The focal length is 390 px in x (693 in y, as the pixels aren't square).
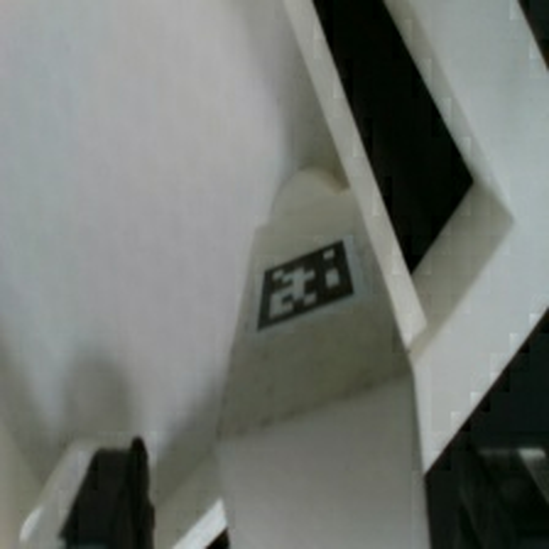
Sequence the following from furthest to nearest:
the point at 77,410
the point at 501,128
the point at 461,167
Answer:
the point at 77,410
the point at 461,167
the point at 501,128

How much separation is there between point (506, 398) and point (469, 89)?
83mm

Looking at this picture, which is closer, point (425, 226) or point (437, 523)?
point (425, 226)

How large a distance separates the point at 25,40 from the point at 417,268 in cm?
14.9

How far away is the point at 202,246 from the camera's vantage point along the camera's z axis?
150 mm

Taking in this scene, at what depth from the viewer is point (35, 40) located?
138 mm

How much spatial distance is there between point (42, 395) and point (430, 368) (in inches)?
6.09

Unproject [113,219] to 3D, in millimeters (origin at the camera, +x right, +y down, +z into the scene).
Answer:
(-63, -11, 150)

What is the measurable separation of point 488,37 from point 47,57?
0.473 ft

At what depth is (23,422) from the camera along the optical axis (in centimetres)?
16.8

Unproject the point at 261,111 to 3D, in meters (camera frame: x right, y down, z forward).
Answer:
(-0.006, -0.032, 0.139)

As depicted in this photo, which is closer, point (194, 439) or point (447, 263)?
point (447, 263)

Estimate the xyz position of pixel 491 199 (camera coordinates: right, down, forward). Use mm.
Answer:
(67, -12, 122)

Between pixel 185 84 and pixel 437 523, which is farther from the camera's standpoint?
pixel 437 523

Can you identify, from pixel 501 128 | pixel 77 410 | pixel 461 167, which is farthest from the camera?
pixel 77 410

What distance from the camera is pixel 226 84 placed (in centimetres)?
13.8

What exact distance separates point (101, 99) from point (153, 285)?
43mm

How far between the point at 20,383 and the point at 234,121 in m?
0.11

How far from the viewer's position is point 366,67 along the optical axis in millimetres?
133

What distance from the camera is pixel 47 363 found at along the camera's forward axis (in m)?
0.16

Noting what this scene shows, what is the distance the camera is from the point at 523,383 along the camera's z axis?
0.507 ft

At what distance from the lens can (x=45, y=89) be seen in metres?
0.14

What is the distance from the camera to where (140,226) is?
15.0 centimetres
